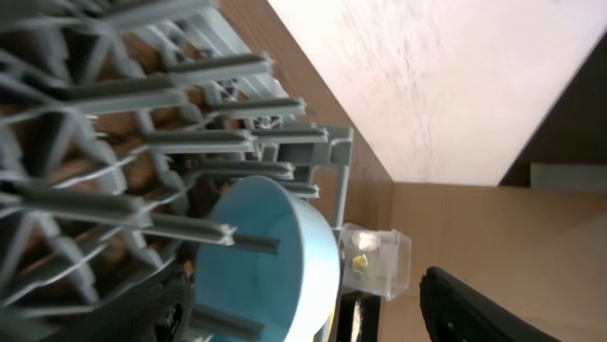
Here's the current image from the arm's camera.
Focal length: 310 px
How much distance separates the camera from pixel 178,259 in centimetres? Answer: 22.8
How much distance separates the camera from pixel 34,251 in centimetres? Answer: 15.0
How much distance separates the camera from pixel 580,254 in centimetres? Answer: 95.7
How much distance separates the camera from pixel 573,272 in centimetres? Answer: 95.2
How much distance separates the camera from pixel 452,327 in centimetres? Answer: 8.0
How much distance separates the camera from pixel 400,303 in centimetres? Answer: 110.8
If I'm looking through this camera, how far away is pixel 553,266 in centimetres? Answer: 97.3
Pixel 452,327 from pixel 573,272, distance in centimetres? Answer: 121.3
